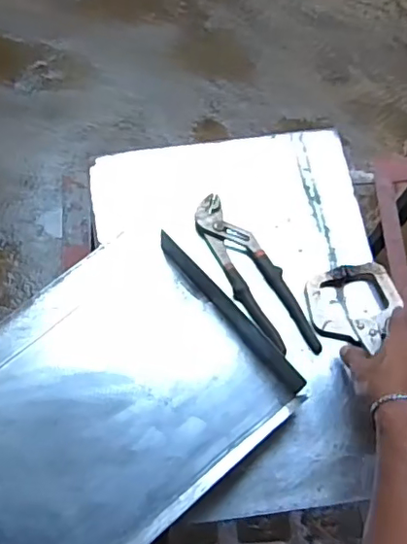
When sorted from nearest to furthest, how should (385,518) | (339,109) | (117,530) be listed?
(385,518), (117,530), (339,109)

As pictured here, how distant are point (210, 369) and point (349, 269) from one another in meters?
0.22

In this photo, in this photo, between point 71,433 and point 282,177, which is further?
point 282,177

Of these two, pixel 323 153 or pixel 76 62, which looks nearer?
pixel 323 153

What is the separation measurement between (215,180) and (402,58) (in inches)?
61.90

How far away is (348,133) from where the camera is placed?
6.273 ft

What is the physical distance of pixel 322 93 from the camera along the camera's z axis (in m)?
2.00

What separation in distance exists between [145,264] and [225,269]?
107 millimetres

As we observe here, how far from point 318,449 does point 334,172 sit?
38.2cm

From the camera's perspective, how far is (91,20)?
7.061ft

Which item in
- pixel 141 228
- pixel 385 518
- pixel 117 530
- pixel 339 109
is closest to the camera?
pixel 385 518

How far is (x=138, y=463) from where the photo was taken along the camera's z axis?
611 millimetres

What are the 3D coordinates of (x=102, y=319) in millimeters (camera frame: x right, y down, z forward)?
(-130, 62, 696)

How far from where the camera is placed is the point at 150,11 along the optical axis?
7.084 ft

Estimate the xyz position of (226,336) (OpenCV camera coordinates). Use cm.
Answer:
(2.8, 8.2, 68.0)

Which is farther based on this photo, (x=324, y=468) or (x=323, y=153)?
(x=323, y=153)

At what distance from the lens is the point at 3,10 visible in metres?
2.12

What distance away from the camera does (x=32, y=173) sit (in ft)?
6.03

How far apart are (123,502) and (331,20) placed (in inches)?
79.40

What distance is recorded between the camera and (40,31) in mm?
2120

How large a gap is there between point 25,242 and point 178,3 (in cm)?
108.6

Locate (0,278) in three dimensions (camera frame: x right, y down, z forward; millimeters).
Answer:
(-626, 22, 1663)

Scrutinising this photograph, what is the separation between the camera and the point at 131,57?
81.40 inches
